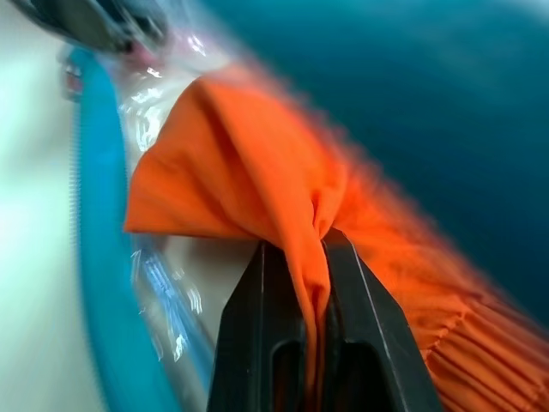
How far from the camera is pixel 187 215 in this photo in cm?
8.3

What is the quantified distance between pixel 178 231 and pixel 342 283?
42mm

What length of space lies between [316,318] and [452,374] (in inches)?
1.30

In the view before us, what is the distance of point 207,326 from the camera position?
0.282 feet

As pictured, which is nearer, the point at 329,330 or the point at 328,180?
the point at 329,330

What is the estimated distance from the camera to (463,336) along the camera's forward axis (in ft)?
0.24

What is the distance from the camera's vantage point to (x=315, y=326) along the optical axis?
61mm

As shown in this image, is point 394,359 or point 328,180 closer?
point 394,359

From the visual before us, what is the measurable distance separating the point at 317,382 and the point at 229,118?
0.195 ft

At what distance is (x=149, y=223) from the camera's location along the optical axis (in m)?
0.09

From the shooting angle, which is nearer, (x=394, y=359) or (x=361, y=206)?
(x=394, y=359)

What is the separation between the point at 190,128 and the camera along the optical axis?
0.09 m

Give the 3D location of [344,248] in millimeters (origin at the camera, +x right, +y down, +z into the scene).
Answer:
(16, 9, 72)

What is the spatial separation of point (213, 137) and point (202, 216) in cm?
2.0

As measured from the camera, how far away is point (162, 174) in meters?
0.09

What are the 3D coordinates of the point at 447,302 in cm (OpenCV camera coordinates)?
(4.1, 2.3, 7.8)

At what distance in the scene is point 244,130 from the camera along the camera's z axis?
0.263 feet

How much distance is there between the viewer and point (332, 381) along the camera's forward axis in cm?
5.9

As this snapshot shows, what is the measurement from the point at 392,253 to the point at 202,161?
0.06m

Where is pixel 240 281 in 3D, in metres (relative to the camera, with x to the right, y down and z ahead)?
(-0.006, 0.015, 0.067)
